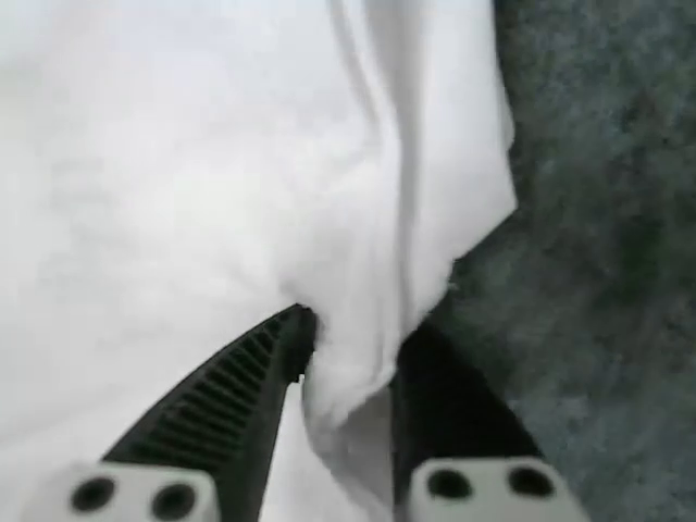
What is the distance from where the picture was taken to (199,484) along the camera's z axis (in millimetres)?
74

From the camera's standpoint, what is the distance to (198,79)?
0.10 meters

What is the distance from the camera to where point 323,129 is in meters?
0.10

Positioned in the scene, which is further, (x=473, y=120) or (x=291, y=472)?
(x=291, y=472)

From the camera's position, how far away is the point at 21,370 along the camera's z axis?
0.13 metres

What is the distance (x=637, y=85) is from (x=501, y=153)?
3.0cm

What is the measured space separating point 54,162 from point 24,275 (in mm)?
32

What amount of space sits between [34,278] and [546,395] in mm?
134

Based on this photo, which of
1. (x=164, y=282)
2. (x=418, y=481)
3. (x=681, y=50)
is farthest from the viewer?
(x=164, y=282)

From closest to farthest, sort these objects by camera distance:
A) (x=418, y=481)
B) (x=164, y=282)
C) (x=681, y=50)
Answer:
(x=418, y=481)
(x=681, y=50)
(x=164, y=282)

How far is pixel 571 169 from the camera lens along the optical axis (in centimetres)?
10.6

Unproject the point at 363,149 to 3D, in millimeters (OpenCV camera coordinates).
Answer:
(5, -22, 105)

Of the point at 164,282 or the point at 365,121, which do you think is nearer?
the point at 365,121

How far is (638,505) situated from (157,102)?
0.17m

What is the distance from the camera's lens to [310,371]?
12.5 centimetres

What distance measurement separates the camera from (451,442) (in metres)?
0.09

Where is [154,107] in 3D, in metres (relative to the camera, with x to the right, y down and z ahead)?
(-0.040, -0.032, 0.107)

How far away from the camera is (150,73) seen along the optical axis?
0.10m

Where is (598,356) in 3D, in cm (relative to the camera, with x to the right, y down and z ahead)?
(6.4, 2.5, 12.4)

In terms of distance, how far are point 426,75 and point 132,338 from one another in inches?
3.82

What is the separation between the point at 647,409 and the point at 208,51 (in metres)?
0.14

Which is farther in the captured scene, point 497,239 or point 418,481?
point 497,239

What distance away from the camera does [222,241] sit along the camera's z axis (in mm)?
119
